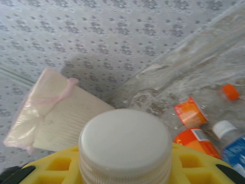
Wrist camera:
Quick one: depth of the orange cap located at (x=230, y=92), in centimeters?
26.8cm
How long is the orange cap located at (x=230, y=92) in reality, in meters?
0.031m
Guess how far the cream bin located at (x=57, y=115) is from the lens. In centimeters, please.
40.9cm
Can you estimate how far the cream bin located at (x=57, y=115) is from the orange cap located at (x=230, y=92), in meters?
0.404m
